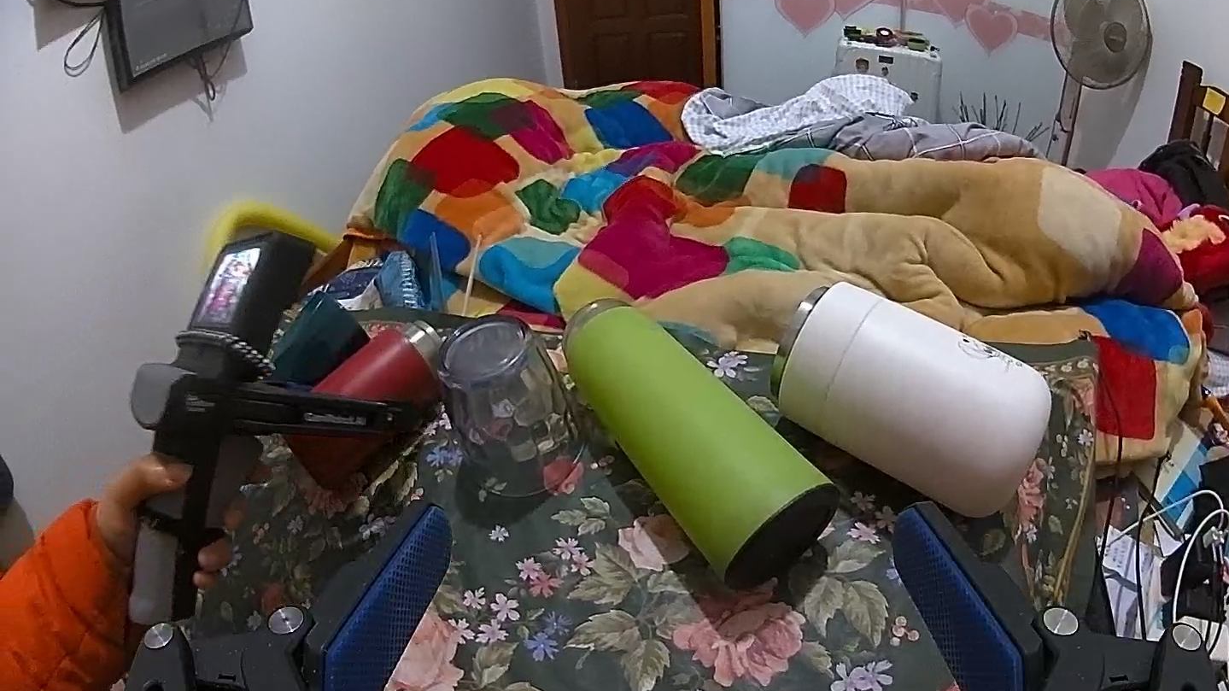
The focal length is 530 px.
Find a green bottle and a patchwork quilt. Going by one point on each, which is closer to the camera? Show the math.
Green bottle: at (737, 488), depth ≈ 21.3 cm
Patchwork quilt: at (557, 198), depth ≈ 79.2 cm
Depths: 21.3 < 79.2
Closer: green bottle
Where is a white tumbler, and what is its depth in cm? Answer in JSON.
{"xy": [932, 406], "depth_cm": 21.9}
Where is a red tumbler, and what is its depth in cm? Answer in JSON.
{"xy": [395, 368], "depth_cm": 31.1}
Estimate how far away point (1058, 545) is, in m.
0.296
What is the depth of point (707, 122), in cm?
94.2
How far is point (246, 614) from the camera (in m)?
0.224
